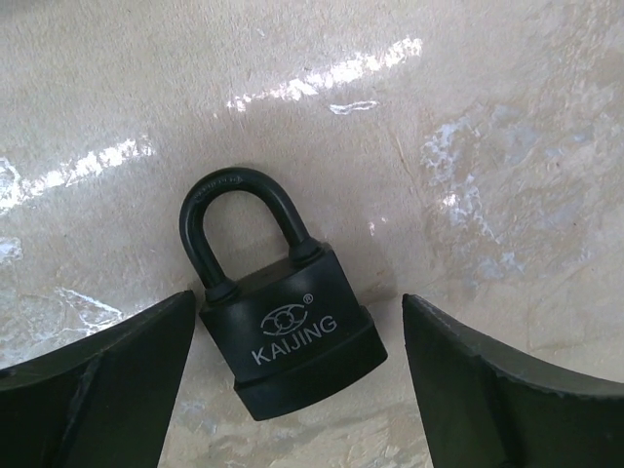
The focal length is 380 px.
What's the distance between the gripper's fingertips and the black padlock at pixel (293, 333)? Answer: It measures 19 millimeters.
